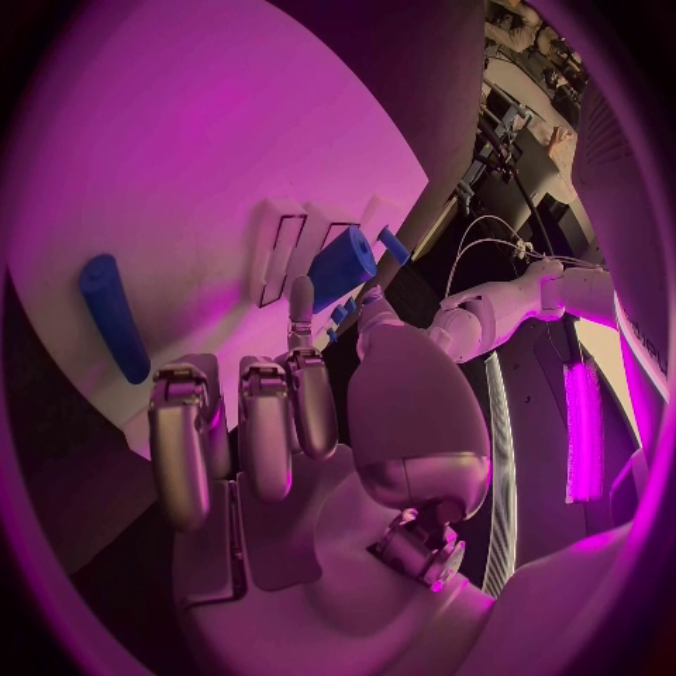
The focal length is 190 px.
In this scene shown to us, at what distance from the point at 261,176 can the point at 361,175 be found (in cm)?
8.3

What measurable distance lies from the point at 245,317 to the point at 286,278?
1.63 inches

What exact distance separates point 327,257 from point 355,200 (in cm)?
6.0

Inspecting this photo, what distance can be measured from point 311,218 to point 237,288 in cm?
5.5

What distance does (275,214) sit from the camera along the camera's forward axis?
0.08 meters

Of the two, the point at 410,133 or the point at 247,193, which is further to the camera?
the point at 410,133

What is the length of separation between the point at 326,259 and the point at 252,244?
0.04 meters

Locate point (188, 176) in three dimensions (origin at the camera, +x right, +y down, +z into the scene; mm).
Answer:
(-51, -46, 46)

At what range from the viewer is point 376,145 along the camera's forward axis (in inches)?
4.22

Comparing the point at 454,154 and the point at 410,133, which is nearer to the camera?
the point at 410,133

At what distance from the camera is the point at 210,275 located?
0.08 m

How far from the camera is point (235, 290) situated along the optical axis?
106 mm

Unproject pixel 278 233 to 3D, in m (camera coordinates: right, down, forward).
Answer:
(-0.027, -0.041, 0.085)

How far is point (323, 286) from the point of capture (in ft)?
0.40

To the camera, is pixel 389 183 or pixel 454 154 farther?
pixel 454 154

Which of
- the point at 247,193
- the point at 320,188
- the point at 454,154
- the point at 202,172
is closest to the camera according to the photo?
the point at 202,172

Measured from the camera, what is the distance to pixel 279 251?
0.10 meters

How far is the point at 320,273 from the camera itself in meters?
0.12

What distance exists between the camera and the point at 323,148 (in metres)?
0.08

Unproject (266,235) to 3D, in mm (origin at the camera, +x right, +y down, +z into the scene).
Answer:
(-34, -42, 88)

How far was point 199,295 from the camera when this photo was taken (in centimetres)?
8.4

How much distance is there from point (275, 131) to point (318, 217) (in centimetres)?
4.6

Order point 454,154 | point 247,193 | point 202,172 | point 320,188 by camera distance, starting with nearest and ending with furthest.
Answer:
point 202,172, point 247,193, point 320,188, point 454,154
